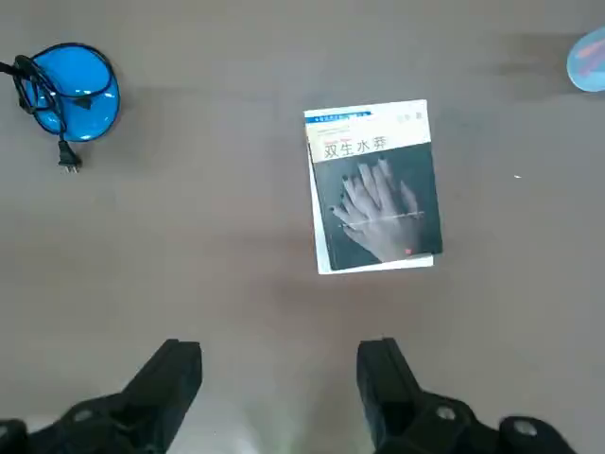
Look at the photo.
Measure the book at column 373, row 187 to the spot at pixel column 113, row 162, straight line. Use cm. approx. 41.0 cm
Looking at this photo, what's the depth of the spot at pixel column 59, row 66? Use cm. approx. 53.4 cm
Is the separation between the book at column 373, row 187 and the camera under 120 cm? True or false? true
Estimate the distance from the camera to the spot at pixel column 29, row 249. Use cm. approx. 61.3 cm
